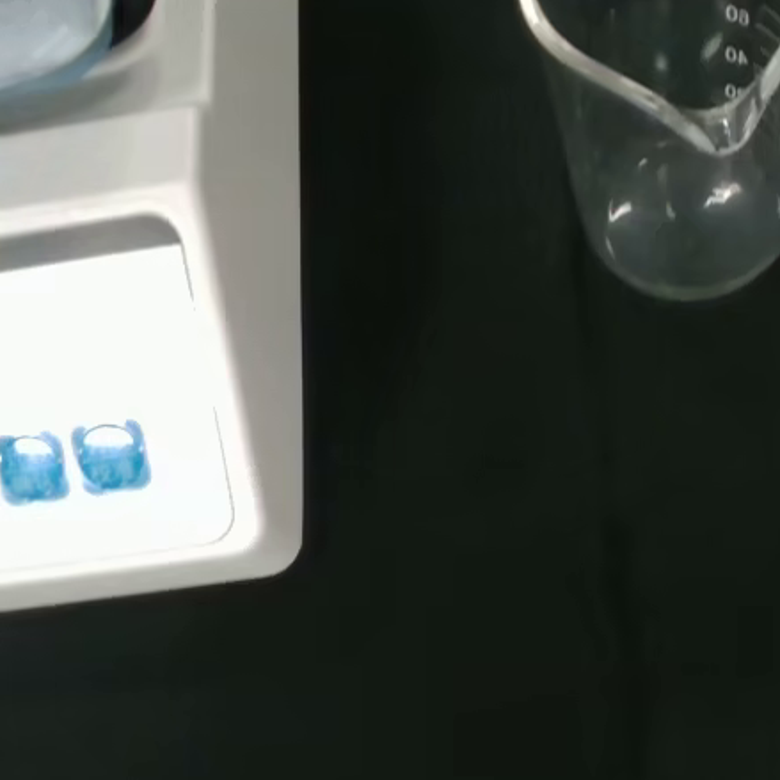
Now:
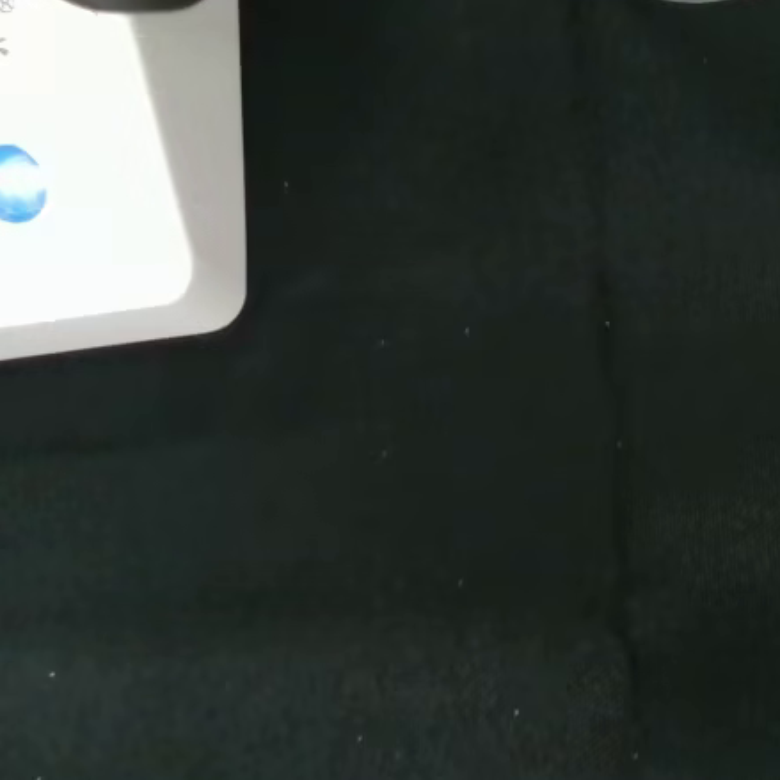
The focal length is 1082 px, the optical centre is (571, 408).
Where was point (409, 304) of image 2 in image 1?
[442, 550]
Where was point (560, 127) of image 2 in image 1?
[574, 399]
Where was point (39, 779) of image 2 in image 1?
out of view
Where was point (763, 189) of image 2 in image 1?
[746, 456]
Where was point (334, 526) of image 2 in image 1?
[371, 753]
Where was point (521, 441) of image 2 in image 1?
[540, 675]
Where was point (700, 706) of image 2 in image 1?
out of view
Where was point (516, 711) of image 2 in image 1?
out of view
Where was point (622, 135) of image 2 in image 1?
[627, 408]
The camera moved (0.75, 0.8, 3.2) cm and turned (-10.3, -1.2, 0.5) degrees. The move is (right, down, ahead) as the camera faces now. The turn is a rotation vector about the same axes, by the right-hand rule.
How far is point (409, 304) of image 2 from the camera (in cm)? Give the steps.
In image 1: (442, 550)
Lens distortion: small
Corrected for the turn = (442, 550) rotated by (10.3, 1.2, -0.5) degrees = (466, 356)
Shift in x = 466 - 409 = 57 px
Pixels from centre = 466 - 571 = -105 px
Depth = (focal length · move right - pixels from centre · move ahead) / shift = (1082 · 0.75 - (-105) · 3.2) / 57 = (811.5 - (-336)) / 57 = 1147.5 / 57 = 20.1 cm
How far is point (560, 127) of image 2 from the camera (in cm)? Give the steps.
In image 1: (574, 399)
Lens distortion: small
Corrected for the turn = (574, 399) rotated by (10.3, 1.2, -0.5) degrees = (596, 202)
Shift in y = 202 - 127 = 75 px
Pixels from centre = 202 - 408 = -206 px
Depth = (focal length · move down - pixels from centre · move ahead) / shift = (1082 · 0.8 - (-206) · 3.2) / 75 = (865.6 - (-659.2)) / 75 = 1524.8 / 75 = 20.3 cm
